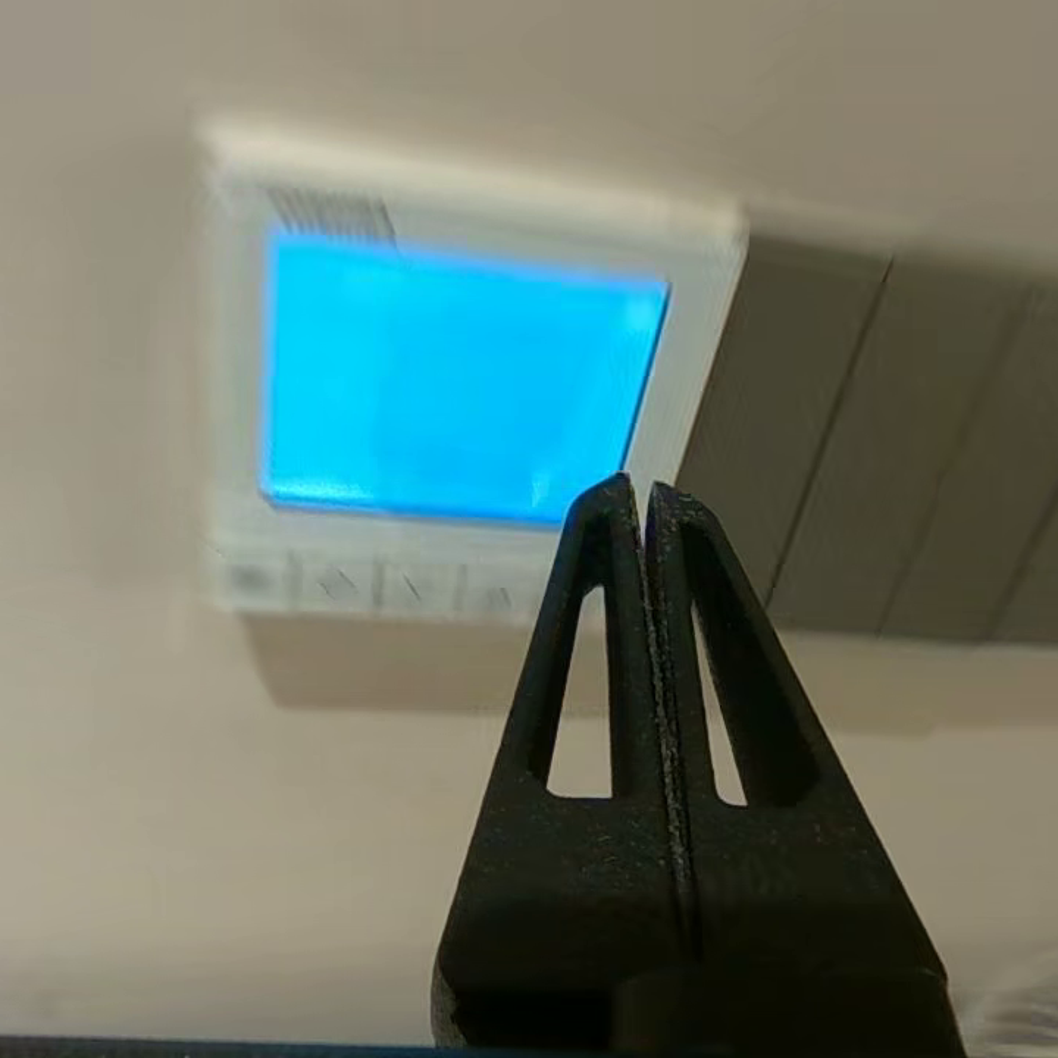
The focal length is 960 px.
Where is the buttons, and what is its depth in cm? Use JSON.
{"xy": [360, 582], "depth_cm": 18.6}
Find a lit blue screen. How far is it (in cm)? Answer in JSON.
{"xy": [459, 376], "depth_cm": 16.5}
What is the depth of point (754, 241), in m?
0.164
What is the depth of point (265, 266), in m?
0.149
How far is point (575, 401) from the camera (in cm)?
17.1
